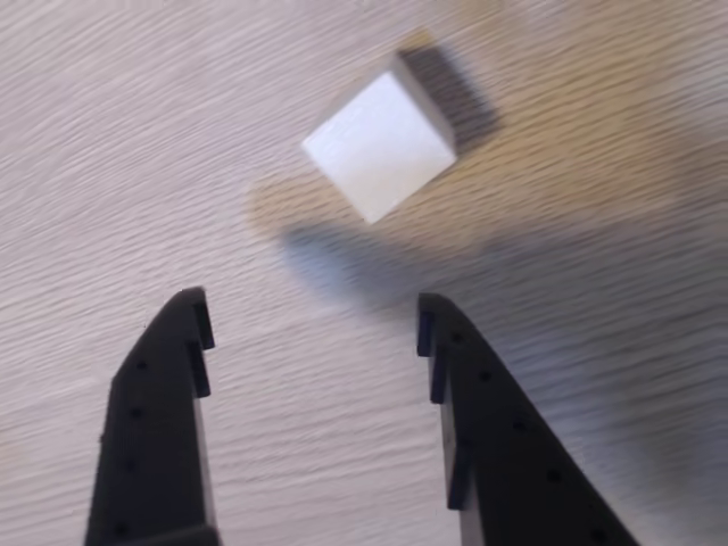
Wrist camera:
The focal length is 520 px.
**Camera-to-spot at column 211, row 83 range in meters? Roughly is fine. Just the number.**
0.14

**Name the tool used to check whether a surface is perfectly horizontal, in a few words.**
A spirit level

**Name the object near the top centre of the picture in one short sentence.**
It is a small white cube.

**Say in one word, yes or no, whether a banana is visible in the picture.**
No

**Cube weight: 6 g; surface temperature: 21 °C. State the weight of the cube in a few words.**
6 g

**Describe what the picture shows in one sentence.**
Two dark gripper fingers reach over a pale wood-grain surface toward a small white cube, with shadows and yellowish light around it.

